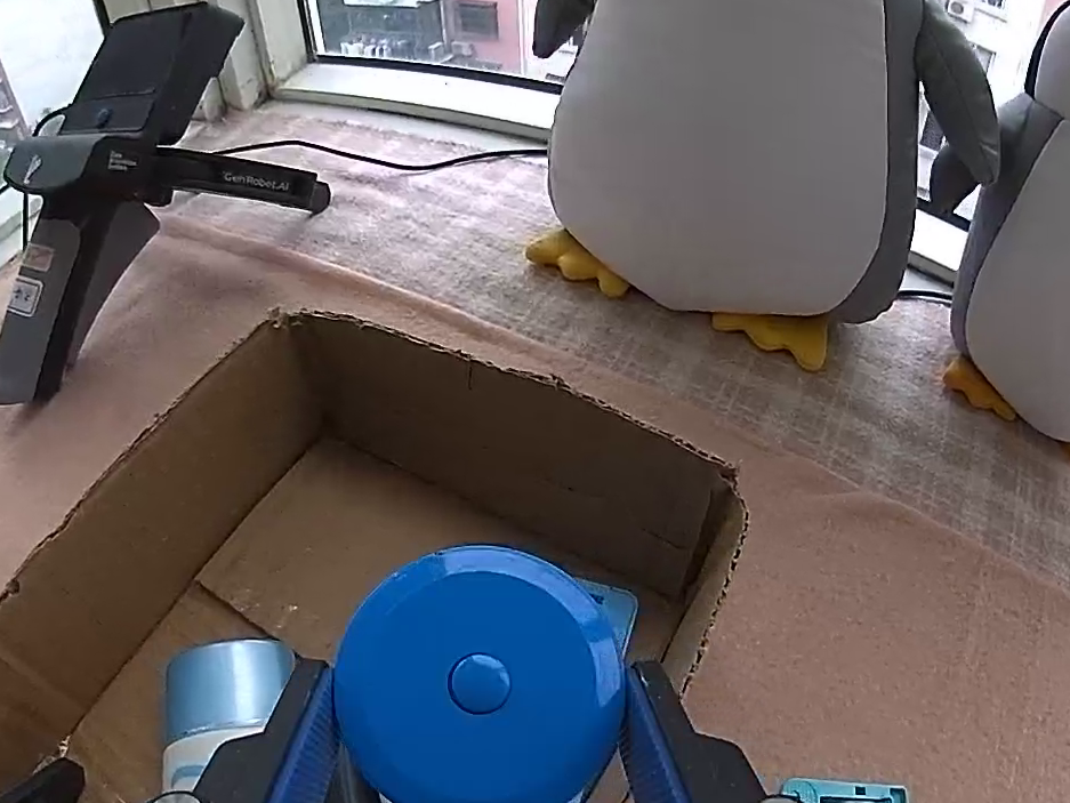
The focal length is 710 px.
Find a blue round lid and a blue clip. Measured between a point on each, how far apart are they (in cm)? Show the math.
Blue round lid: pixel (475, 673), depth ~ 11.2 cm
Blue clip: pixel (844, 802), depth ~ 16.6 cm
Gap across the image ~ 11.9 cm
Depth gap = 16.6 - 11.2 = 5.4 cm
Straight-line distance = sqrt(gap across the image**2 + depth gap**2) = sqrt(11.9**2 + 5.4**2) = 13.1 cm
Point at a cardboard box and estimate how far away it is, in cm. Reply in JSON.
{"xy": [336, 451], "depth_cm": 26.8}
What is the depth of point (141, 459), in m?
0.20
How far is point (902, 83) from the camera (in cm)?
20.6
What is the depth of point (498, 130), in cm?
42.6
